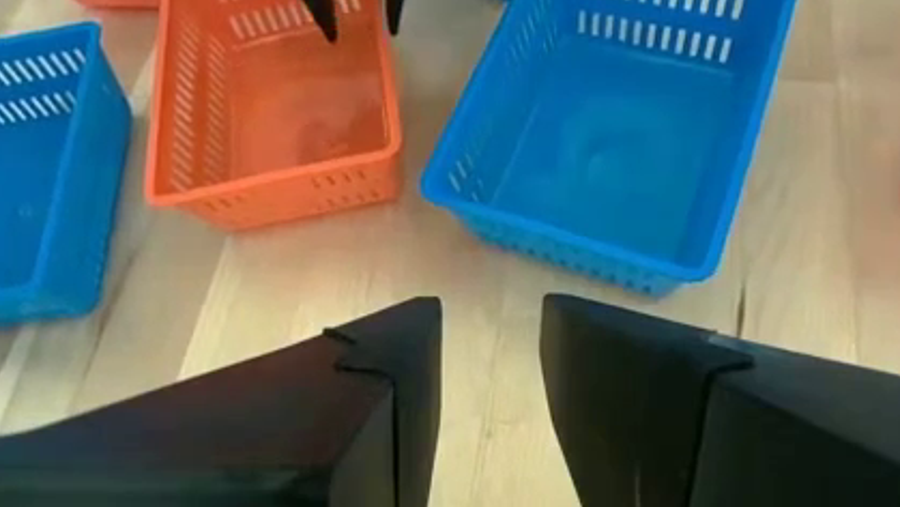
[request] To drop the orange basket at (267, 104) out of the shot soonest, which way should the camera pan, left or right?
A: left B: right
[reply] B
[request] In a per-half count of items, which half's total, left or right, does the blue basket at (611, 114) not add to?
A: left B: right
[reply] A
